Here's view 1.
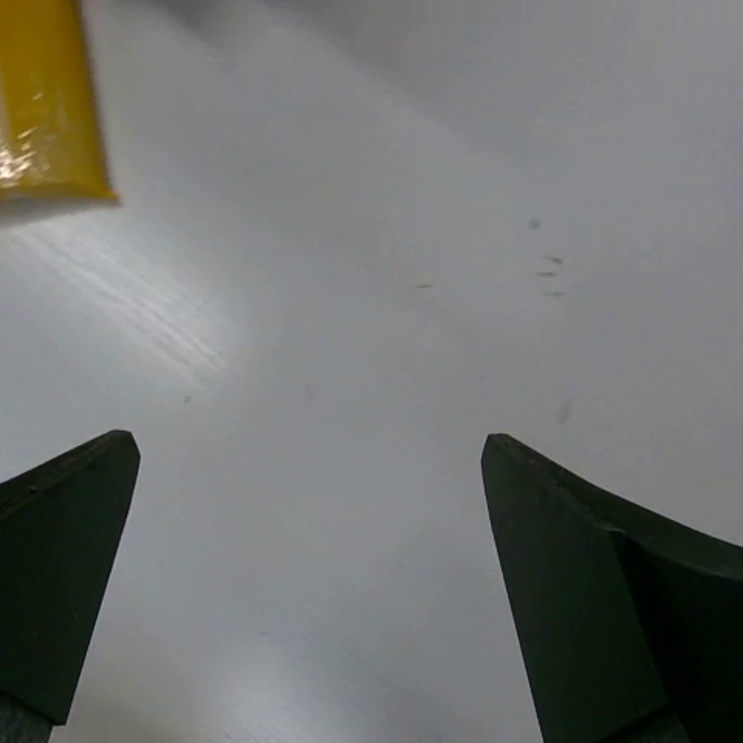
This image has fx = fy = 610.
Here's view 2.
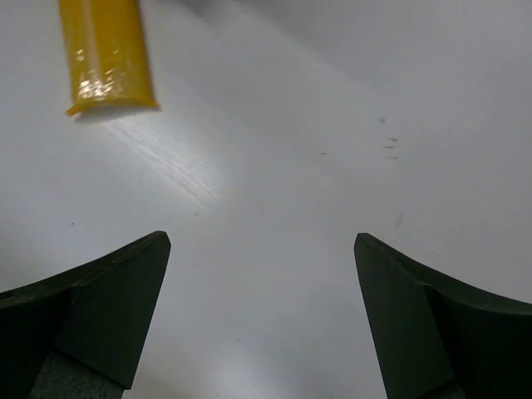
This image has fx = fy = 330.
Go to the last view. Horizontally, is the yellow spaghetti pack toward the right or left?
left
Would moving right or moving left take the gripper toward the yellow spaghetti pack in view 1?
left
